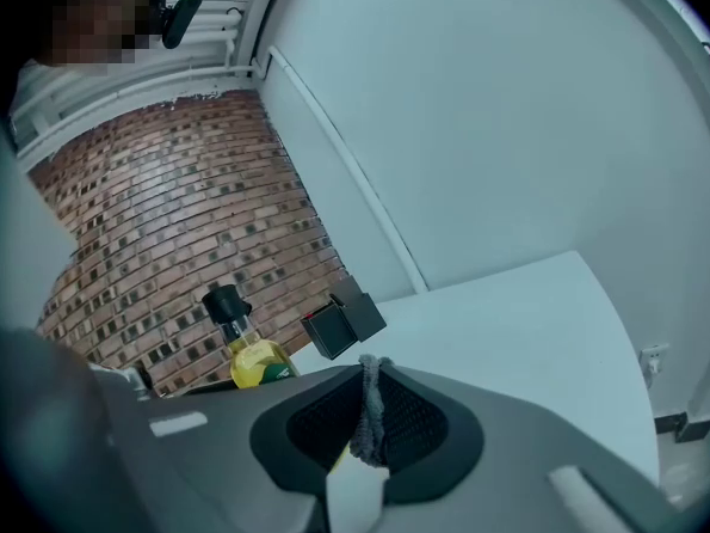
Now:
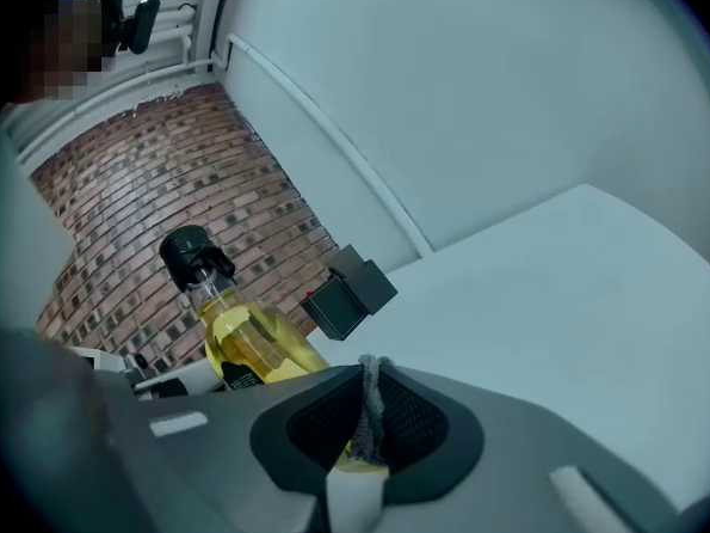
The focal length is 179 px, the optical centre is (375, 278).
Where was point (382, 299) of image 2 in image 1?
[372, 329]
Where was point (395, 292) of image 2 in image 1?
[384, 325]
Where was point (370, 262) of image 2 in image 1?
[366, 295]
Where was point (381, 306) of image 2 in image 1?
[370, 335]
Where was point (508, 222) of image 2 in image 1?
[496, 277]
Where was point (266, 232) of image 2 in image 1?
[281, 245]
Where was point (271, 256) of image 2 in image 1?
[282, 268]
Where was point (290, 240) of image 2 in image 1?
[301, 256]
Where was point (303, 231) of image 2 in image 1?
[315, 249]
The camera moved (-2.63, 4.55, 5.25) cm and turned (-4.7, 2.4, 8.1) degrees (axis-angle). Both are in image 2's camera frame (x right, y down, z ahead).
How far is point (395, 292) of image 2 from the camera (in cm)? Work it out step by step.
Match in image 1: (384, 325)
Lens distortion: small
With the camera's turn undone = (384, 325) rotated by (4.7, -2.4, -8.1) degrees = (382, 308)
Parallax in y = 308 - 292 = 16 px
Pixels from centre = 308 - 278 = 30 px
Depth = (focal length * move down - pixels from centre * move ahead) / parallax = (179 * 4.55 - 30 * 5.25) / 16 = (814.45 - 157.5) / 16 = 656.95 / 16 = 41.1 cm
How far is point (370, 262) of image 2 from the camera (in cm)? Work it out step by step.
Match in image 1: (366, 295)
Lens distortion: small
With the camera's turn undone = (366, 295) rotated by (4.7, -2.4, -8.1) degrees = (360, 282)
Parallax in y = 282 - 262 = 20 px
Pixels from centre = 282 - 278 = 4 px
Depth = (focal length * move down - pixels from centre * move ahead) / parallax = (179 * 4.55 - 4 * 5.25) / 20 = (814.45 - 21) / 20 = 793.45 / 20 = 39.7 cm
